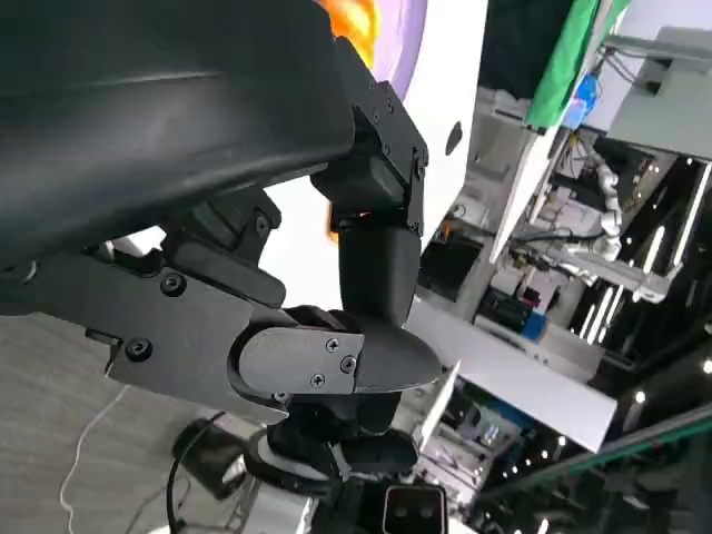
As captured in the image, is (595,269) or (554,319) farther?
(554,319)

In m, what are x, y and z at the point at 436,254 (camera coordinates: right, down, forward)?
(0.502, -0.098, 2.955)

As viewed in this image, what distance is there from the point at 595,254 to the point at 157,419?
2266 mm

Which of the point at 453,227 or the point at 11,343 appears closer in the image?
the point at 11,343

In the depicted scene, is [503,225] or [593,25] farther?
[503,225]

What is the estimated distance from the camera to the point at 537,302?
4605 mm

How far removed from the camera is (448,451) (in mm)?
4703

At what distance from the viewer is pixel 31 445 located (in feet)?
3.72

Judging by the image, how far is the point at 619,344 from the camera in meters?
4.47

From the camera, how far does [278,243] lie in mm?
386

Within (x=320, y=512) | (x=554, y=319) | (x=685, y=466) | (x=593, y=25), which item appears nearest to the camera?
(x=320, y=512)

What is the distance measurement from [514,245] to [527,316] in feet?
6.95

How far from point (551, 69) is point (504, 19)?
141 mm

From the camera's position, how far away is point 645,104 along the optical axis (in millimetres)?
1335

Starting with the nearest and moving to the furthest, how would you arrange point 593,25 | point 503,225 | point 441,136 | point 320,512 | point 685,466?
point 320,512 → point 441,136 → point 593,25 → point 503,225 → point 685,466

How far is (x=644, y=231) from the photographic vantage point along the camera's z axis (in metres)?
4.27

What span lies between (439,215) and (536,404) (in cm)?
246.2

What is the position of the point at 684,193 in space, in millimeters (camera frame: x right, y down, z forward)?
(3052, -720, 4094)

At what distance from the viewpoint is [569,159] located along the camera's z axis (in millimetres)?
2600

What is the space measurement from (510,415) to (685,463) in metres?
1.62

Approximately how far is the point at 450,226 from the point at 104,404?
2149 mm

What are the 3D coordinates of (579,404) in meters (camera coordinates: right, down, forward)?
(1.399, 0.878, 2.804)

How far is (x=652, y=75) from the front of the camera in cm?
137.7
